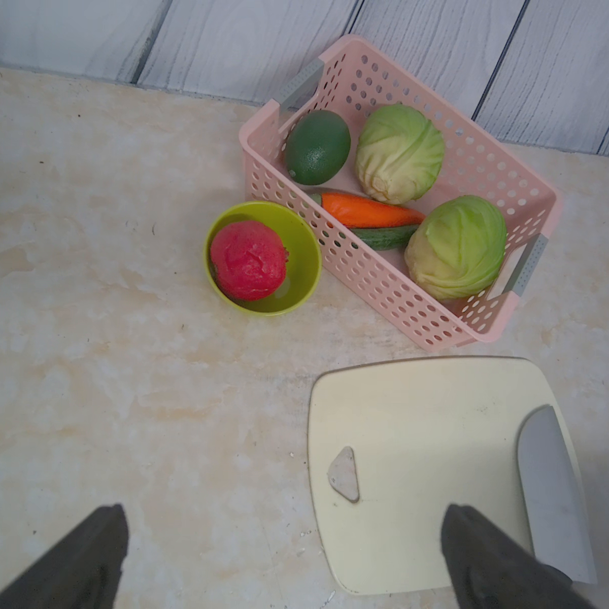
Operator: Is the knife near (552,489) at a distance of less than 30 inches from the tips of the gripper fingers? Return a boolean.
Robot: True
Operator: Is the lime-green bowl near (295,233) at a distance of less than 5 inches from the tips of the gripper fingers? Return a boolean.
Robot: False
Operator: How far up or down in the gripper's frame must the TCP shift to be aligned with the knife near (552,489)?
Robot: 8.4 inches down
